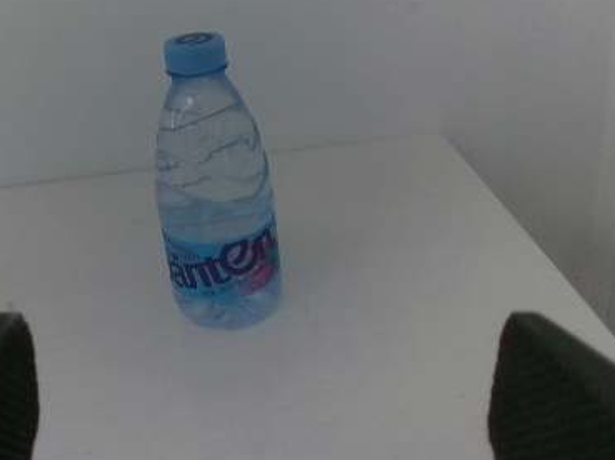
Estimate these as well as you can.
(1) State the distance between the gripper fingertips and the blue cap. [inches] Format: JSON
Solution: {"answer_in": 10.7}
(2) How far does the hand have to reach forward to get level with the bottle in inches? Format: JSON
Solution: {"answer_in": 10.5}
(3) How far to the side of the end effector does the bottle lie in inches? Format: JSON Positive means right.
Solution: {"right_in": -0.5}
